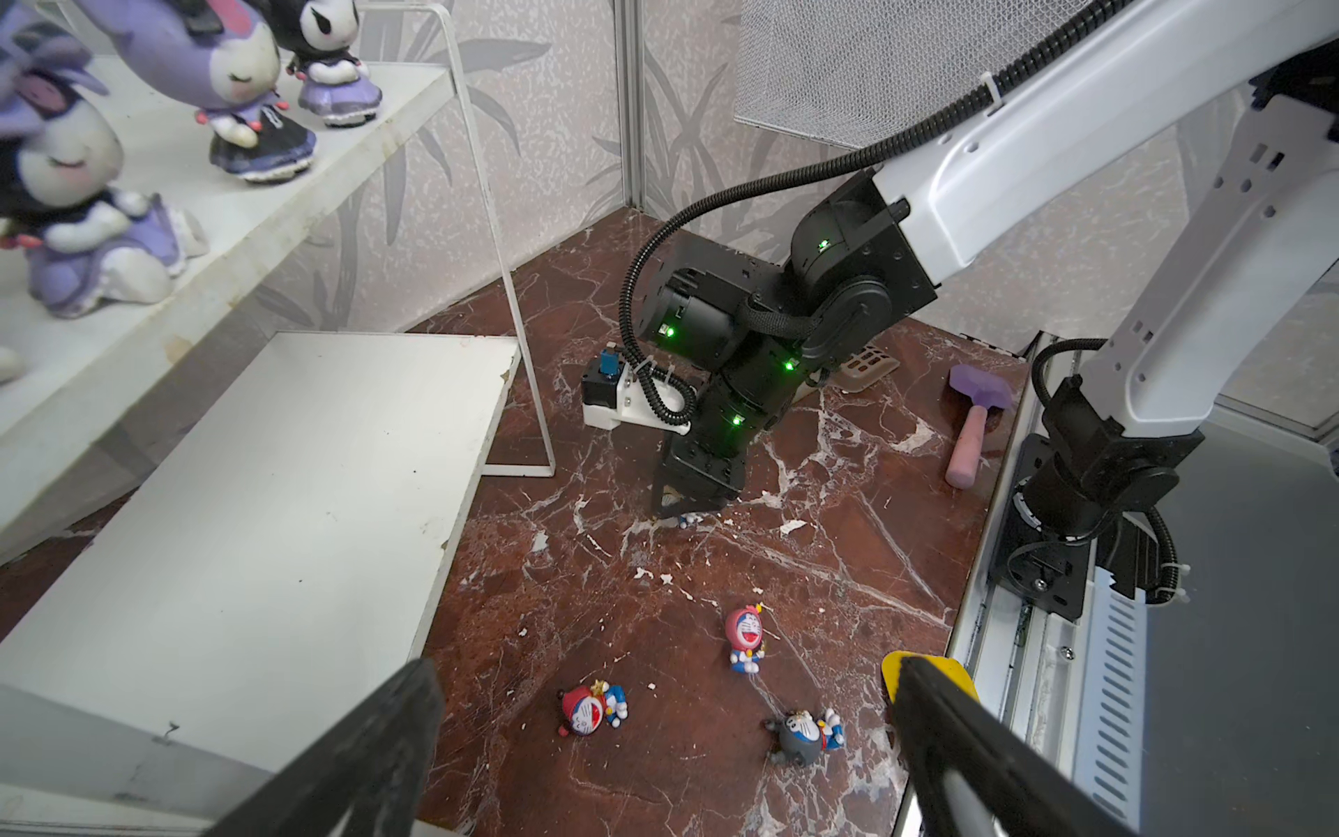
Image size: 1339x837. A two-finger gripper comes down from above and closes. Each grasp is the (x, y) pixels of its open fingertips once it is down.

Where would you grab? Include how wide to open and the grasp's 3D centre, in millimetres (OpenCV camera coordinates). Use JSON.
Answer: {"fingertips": [[794, 703], [816, 789]], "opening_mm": 49, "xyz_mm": [99, 220, 337]}

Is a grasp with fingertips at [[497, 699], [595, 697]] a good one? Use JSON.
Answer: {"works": false, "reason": "finger_hits_object"}

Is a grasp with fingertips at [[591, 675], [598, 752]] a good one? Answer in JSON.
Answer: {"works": true}

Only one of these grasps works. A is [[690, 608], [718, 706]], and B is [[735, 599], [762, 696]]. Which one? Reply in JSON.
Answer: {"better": "B", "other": "misses"}

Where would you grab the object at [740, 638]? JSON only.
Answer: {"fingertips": [[713, 643], [777, 640]]}

